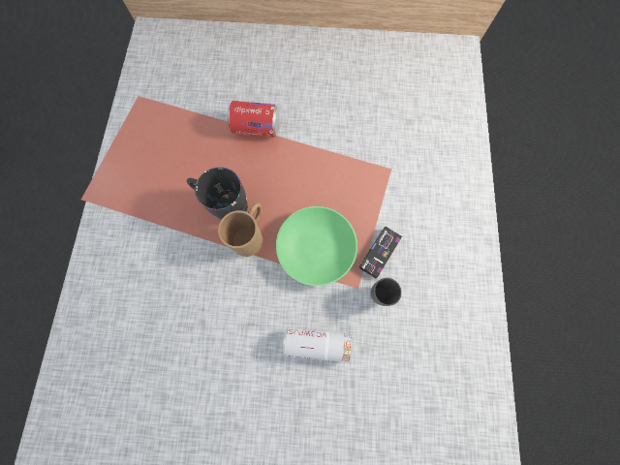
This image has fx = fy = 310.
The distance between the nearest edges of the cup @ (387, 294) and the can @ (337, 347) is 7.9 cm.
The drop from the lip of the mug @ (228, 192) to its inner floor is 11.0 cm.
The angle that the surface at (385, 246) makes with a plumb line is 90 deg.
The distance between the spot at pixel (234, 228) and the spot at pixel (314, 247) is 17.9 cm.
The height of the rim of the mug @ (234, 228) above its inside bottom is 9.7 cm.
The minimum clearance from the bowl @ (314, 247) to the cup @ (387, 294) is 5.6 cm.
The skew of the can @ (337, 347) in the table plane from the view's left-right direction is 6 deg.
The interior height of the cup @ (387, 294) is 7.6 cm.
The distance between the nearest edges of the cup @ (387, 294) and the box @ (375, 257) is 1.2 cm.
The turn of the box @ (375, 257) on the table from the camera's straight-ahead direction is 33 deg.
